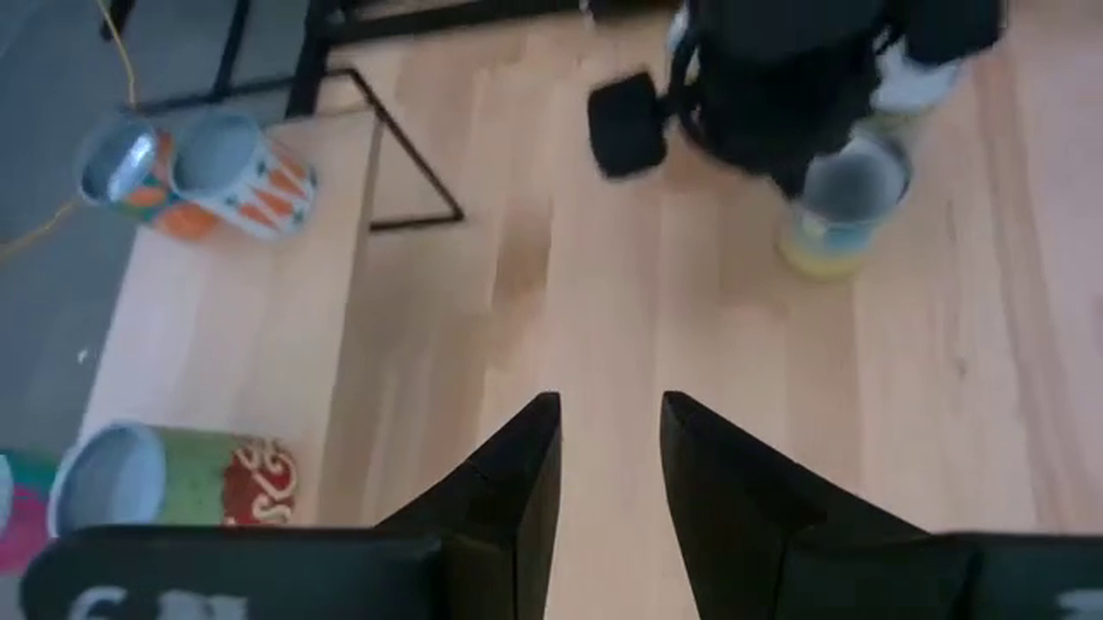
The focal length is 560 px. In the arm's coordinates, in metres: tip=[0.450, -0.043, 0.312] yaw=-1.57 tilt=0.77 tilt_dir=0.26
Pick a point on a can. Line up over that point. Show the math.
Can: pixel (150, 474)
Where the gripper would land: (683, 505)
Error right in the picture ≈ -0.224 m
Error up in the picture ≈ 0.004 m
Picture right, in the arm's axes = (cos(yaw), sin(yaw)) = (cos(-1.57), sin(-1.57)) = (0.001, -1.000)
Picture up, in the arm's axes = (-sin(yaw), cos(yaw)) = (1.000, 0.001)
Move = error right × picture right + error up × picture up = -0.224 × (0.001, -1.000) + 0.004 × (1.000, 0.001) = (0.004, 0.224) m
New position = tip + move = (0.450, -0.043) + (0.004, 0.224) = (0.454, 0.181) m
Distance to move = √(0.004² + 0.224²) = 0.224 m
Lined up before moving (within 0.02 m)? 0.224 ≥ 0.02, so no
